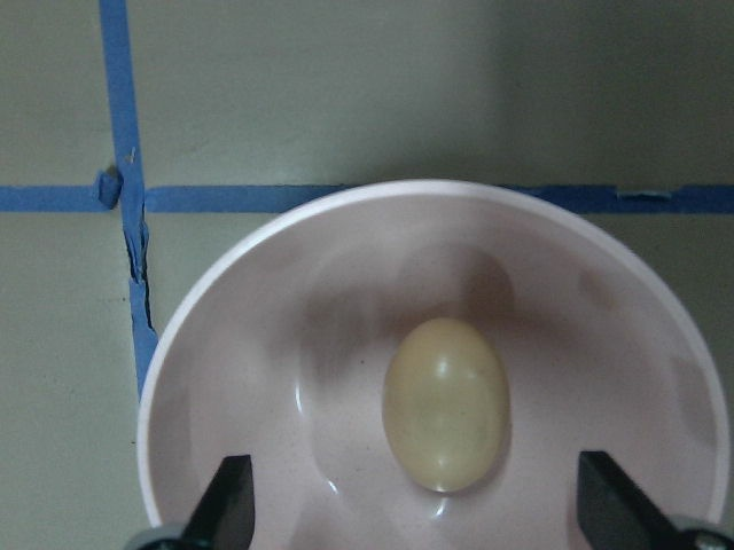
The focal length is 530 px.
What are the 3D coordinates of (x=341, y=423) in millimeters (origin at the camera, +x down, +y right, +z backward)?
(56, -12, -200)

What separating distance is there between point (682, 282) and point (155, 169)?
19.4 centimetres

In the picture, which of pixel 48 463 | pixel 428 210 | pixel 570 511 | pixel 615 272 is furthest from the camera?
pixel 48 463

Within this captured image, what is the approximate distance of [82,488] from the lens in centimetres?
22.3

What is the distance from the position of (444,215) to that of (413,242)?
0.02 m

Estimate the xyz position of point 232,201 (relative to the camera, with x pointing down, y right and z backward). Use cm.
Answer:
(-2.7, -5.1, -19.3)

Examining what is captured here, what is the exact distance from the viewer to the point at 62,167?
19.5cm

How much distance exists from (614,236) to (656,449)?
2.89 inches

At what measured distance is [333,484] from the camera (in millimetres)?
200

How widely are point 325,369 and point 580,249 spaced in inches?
4.06

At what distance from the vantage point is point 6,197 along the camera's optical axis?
19.9cm

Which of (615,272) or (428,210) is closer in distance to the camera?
(615,272)

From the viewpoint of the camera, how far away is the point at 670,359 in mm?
135

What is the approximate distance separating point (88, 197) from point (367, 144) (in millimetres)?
105

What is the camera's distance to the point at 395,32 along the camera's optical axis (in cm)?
17.8

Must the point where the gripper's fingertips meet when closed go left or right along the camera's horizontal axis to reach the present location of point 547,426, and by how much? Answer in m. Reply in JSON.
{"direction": "right", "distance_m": 0.050}

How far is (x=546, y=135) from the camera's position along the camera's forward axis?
18.2 cm

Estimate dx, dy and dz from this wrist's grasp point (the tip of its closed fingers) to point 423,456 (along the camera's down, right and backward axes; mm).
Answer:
(0, 5, -9)

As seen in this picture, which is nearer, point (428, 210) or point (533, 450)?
point (428, 210)

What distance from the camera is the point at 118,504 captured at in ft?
0.73

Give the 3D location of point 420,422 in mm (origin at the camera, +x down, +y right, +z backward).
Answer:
(47, 15, -168)

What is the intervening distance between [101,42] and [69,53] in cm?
1.3

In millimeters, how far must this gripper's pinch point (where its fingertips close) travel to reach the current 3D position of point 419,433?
12

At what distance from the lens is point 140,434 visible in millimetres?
142

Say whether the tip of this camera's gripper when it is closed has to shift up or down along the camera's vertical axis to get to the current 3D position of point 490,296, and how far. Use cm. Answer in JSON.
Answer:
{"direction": "up", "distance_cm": 5.1}

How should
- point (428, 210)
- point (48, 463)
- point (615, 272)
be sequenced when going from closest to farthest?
1. point (615, 272)
2. point (428, 210)
3. point (48, 463)

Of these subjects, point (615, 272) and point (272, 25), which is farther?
point (272, 25)
